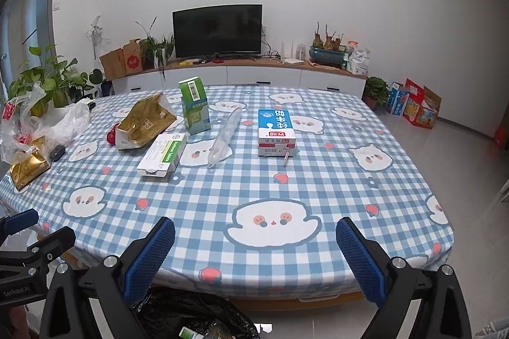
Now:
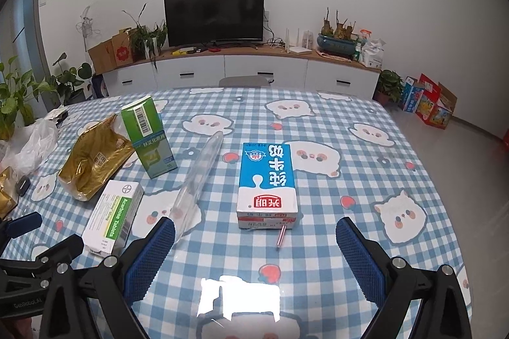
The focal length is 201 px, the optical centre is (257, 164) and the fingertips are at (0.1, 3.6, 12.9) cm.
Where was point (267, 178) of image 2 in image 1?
[276, 124]
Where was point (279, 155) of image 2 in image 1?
[282, 115]
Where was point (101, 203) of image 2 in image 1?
[154, 146]
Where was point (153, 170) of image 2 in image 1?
[194, 128]
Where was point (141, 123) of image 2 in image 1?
[193, 92]
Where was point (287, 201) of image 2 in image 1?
[289, 133]
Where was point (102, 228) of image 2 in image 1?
[158, 158]
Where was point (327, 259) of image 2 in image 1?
[318, 173]
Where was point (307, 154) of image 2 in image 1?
[300, 122]
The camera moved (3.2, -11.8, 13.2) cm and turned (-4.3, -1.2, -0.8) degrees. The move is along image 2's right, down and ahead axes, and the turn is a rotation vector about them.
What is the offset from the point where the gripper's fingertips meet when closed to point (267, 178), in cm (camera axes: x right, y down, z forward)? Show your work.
Match in image 1: (276, 124)
Lens distortion: small
With the camera's turn undone = (276, 124) rotated by (4.3, 1.2, 0.8) degrees = (281, 108)
Parallax in y = 108 - 178 = -70 px
Pixels from centre = 108 - 164 = -56 px
Depth = (focal length × move down - pixels from centre × move ahead) / parallax = (201 × (-11.8) - (-56) × 13.2) / (-70) = (-2371.8 - (-739.2)) / (-70) = -1632.6 / (-70) = 23.3 cm
Right of the camera = (x - centre x) × depth / focal length = (267 - 257) × 23.3 / 201 = 1.2 cm
Down from the camera = (y - centre y) × depth / focal length = (178 - 164) × 23.3 / 201 = 1.6 cm
Offset = (right, down, depth) - fingertips = (1.2, 1.6, 23.3) - (0.1, 3.6, 12.9) = (1.1, -2.0, 10.4) cm
Between the fingers? no
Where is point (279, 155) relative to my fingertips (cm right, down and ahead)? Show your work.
Match in image 1: (282, 115)
Lens distortion: small
With the camera's turn undone = (282, 115) rotated by (4.3, 1.2, 0.8) degrees = (288, 99)
Parallax in y = 99 - 155 = -56 px
Pixels from centre = 99 - 164 = -65 px
Depth = (focal length × move down - pixels from centre × move ahead) / parallax = (201 × (-11.8) - (-65) × 13.2) / (-56) = (-2371.8 - (-858)) / (-56) = -1513.8 / (-56) = 27.0 cm
Right of the camera = (x - centre x) × depth / focal length = (279 - 257) × 27.0 / 201 = 3.0 cm
Down from the camera = (y - centre y) × depth / focal length = (155 - 164) × 27.0 / 201 = -1.2 cm
Offset = (right, down, depth) - fingertips = (3.0, -1.2, 27.0) - (0.1, 3.6, 12.9) = (2.9, -4.8, 14.1) cm
Between the fingers? no
